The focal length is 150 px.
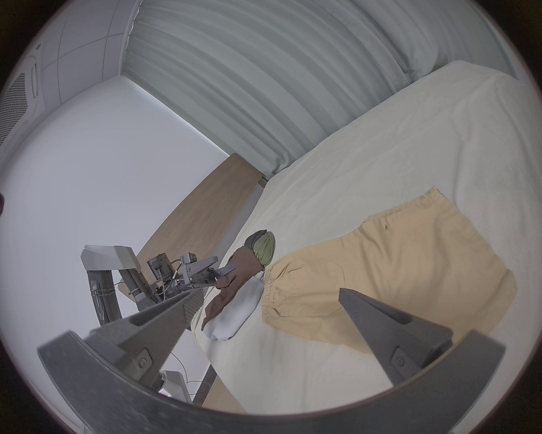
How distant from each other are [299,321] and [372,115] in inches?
41.61

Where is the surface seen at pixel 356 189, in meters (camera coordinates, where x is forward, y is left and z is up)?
(0.413, -0.267, 0.087)

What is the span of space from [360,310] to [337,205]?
0.418 metres

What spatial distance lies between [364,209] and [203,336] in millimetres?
791

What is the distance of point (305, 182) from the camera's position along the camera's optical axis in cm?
76.7

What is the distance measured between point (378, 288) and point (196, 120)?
5.748 feet

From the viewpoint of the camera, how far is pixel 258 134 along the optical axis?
1.221 metres

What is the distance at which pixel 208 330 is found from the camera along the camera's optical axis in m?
0.452

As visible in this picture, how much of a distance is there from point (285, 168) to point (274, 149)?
0.666 feet

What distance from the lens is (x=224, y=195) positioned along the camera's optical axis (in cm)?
120.7

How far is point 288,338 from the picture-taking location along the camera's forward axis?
268 millimetres

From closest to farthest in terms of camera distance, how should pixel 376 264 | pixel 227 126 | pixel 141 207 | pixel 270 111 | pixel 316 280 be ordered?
pixel 376 264
pixel 316 280
pixel 141 207
pixel 270 111
pixel 227 126

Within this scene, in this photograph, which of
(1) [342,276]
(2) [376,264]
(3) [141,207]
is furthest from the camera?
(3) [141,207]

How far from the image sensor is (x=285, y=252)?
506mm

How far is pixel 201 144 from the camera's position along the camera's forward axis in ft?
4.267

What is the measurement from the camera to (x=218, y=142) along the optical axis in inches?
53.02

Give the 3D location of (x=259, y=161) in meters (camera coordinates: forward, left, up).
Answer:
(1.378, 0.110, 0.551)

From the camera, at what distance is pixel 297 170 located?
1.029m

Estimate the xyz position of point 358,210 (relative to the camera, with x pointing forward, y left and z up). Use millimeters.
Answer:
(355, -237, 20)

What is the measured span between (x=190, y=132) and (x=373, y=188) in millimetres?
1631

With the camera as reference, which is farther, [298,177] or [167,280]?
[298,177]

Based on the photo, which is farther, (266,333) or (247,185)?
(247,185)
